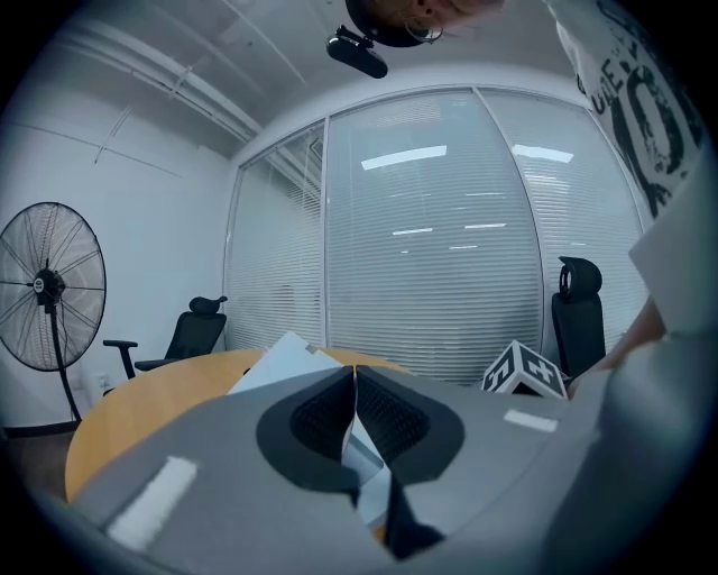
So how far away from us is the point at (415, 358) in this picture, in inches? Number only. 28.7
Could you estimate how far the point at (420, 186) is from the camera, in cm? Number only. 75.4
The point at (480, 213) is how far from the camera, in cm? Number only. 64.4
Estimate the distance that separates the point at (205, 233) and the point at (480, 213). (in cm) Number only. 206.1
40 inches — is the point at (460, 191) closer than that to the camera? Yes
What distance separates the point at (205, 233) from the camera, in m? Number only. 1.246
